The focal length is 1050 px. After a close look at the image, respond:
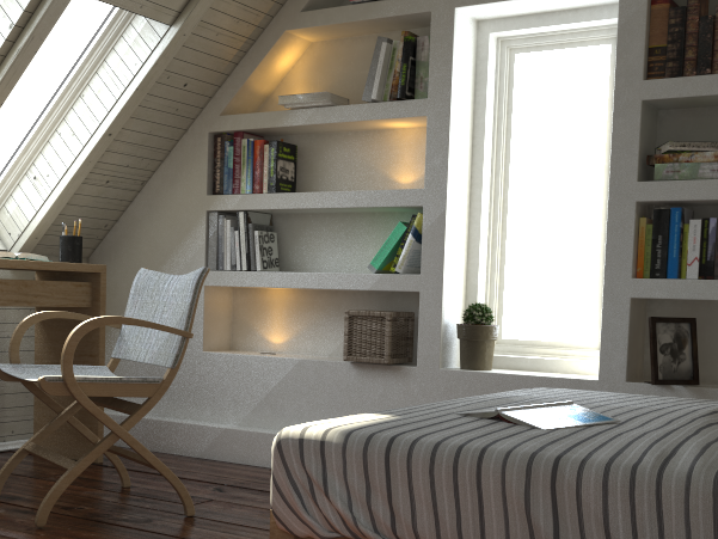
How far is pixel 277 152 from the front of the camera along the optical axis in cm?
440

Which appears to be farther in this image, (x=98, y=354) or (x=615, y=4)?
(x=98, y=354)

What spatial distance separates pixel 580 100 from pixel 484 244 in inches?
25.1

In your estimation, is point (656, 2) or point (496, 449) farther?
point (656, 2)

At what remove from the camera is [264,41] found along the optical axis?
4.41 meters

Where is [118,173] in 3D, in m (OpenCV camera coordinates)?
(-1.03, -0.41, 4.52)

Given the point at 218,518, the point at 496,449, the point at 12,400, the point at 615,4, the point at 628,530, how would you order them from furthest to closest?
the point at 12,400
the point at 615,4
the point at 218,518
the point at 496,449
the point at 628,530

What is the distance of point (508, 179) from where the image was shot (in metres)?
4.18

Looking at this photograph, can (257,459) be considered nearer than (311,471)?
No

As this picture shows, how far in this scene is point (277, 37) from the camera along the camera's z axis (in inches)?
172

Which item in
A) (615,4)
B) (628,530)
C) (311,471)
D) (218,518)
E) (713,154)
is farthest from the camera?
(615,4)

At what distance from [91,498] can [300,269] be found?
4.81 feet

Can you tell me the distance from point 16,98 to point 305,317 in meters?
1.47

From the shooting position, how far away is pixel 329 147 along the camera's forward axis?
4.47m

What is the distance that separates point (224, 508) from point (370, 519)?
1.56 metres

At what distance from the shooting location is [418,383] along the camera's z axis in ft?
13.1

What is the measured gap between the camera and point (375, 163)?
171 inches

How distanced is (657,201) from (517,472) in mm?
2006

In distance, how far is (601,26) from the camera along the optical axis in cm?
399

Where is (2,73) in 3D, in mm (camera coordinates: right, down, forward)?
(-1221, -669, 3621)

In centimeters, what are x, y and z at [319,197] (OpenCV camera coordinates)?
(-16, -28, 424)

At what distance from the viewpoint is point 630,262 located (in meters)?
3.61

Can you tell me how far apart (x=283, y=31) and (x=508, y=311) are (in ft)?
4.75
